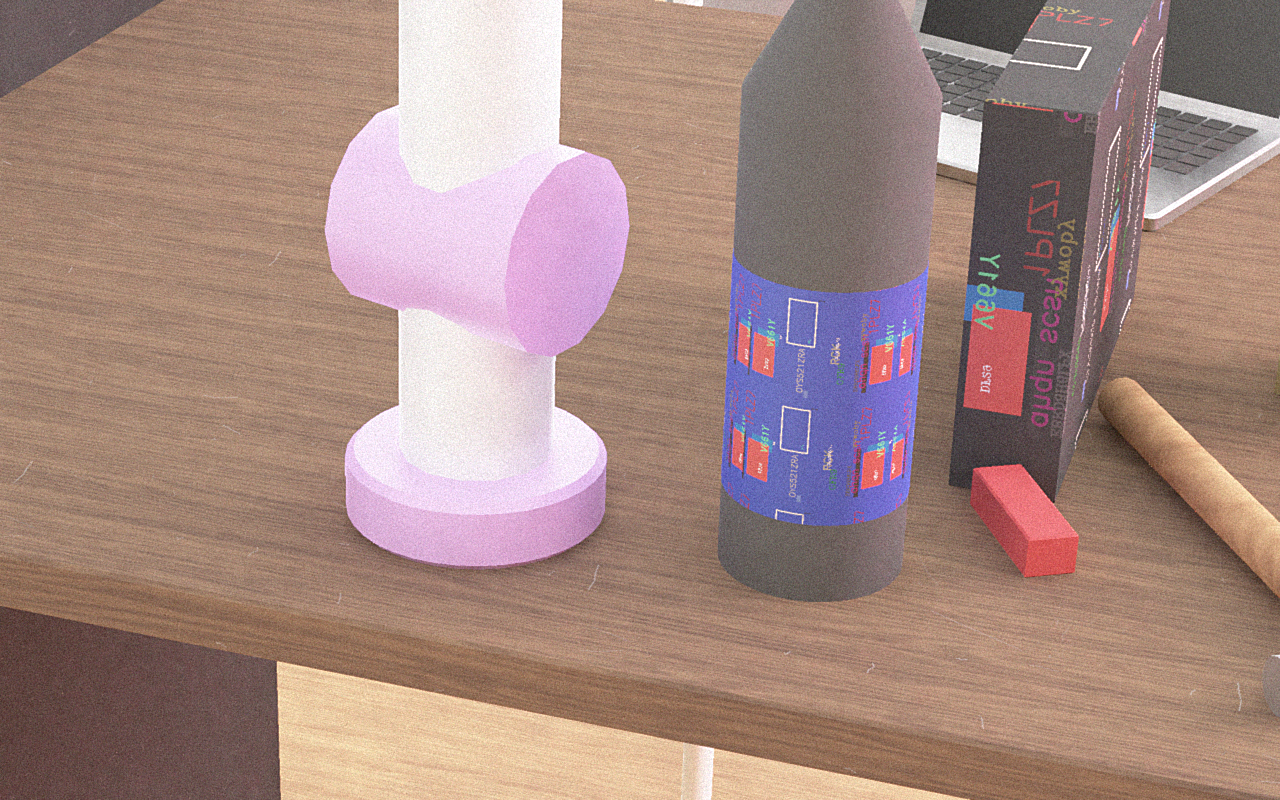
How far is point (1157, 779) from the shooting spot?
110.7 cm

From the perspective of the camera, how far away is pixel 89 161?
5.612ft

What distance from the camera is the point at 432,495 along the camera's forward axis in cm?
123.6

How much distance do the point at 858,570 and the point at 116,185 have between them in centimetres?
65.6

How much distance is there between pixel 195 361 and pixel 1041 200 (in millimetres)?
472

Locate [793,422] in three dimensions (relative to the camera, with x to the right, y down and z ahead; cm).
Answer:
(6.9, 1.0, 119.2)

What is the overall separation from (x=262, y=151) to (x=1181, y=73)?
0.63 meters

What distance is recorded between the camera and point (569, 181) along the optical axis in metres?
1.19

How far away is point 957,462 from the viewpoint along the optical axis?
133.2 centimetres

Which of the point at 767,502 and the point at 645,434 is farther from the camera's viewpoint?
the point at 645,434

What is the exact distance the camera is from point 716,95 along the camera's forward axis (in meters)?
1.87

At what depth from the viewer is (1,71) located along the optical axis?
1.81m

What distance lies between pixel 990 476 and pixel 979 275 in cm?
9.9

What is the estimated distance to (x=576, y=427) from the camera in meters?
1.31

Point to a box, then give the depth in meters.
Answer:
(1055, 232), 1.267 meters

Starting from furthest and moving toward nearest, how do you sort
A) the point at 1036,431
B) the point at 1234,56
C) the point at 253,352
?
the point at 1234,56, the point at 253,352, the point at 1036,431

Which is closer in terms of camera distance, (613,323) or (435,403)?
(435,403)

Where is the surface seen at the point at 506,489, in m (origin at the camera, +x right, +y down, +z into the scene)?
(-0.062, 0.042, 1.244)
